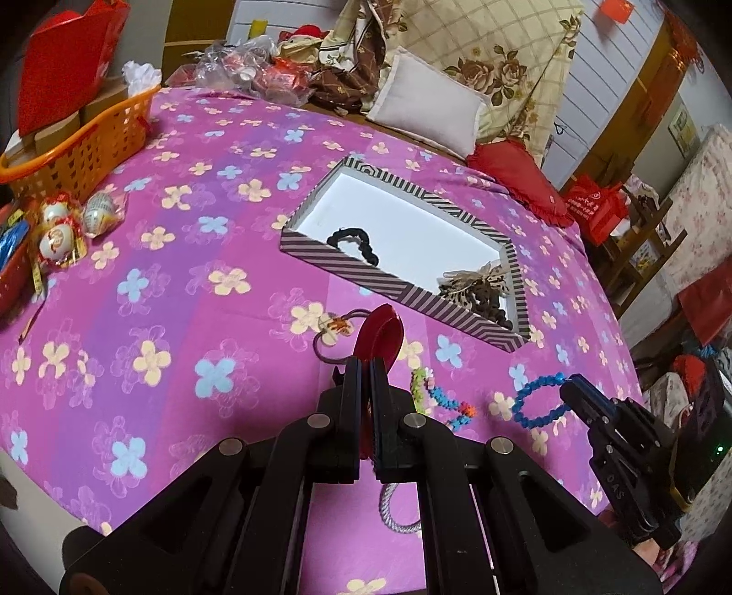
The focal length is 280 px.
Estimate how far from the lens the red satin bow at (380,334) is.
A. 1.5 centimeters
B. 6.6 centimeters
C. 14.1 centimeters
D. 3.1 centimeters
C. 14.1 centimeters
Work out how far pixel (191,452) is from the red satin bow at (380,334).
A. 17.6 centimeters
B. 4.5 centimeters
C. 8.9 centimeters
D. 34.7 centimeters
A. 17.6 centimeters
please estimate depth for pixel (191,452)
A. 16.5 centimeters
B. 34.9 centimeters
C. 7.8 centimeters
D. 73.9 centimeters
A. 16.5 centimeters
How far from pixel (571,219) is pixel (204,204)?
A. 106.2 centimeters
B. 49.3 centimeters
A. 106.2 centimeters
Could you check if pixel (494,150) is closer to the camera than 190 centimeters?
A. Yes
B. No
A. Yes
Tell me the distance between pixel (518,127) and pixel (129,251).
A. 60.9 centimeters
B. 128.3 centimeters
B. 128.3 centimeters
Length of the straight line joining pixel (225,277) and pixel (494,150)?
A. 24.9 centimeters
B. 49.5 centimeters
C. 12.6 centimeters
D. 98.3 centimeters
D. 98.3 centimeters
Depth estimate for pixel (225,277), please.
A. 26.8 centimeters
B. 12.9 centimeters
A. 26.8 centimeters
